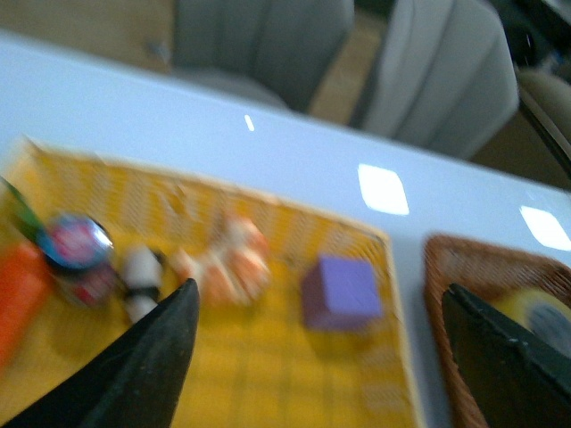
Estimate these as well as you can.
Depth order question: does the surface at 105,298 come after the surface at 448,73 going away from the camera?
No.

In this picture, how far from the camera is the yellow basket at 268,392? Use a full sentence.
From where the picture was taken, the yellow basket at 268,392 is about 12.5 inches away.

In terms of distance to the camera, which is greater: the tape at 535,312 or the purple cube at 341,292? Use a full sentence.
Between the tape at 535,312 and the purple cube at 341,292, the more distant from the lens is the tape.

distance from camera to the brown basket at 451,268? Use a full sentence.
The brown basket at 451,268 sits 18.0 inches from the camera.

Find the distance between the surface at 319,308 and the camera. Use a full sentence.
Along the camera's viewing axis, the surface at 319,308 is 13.3 inches out.

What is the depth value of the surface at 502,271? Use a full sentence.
The photo places the surface at 502,271 at a depth of 18.8 inches.

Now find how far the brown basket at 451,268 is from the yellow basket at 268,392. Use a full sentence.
Measured point to point, the yellow basket at 268,392 and the brown basket at 451,268 are 11.2 inches apart.

